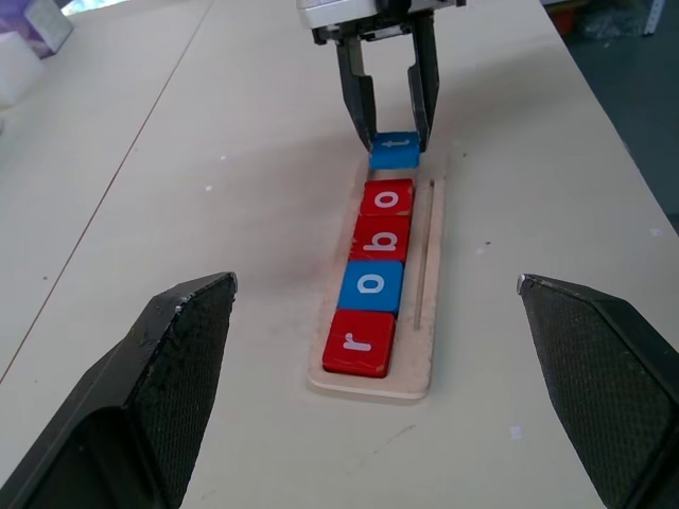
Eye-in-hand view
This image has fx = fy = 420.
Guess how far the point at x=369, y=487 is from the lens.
Approximately 16.6 centimetres
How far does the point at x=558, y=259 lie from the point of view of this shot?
Approximately 21.0 centimetres
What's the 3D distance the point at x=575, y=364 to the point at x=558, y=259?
Approximately 14.8 centimetres
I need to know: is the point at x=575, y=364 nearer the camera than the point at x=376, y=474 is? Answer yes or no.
Yes
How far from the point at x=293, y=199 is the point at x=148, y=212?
Approximately 11.6 centimetres
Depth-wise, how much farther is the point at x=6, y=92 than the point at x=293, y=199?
Approximately 19.7 centimetres
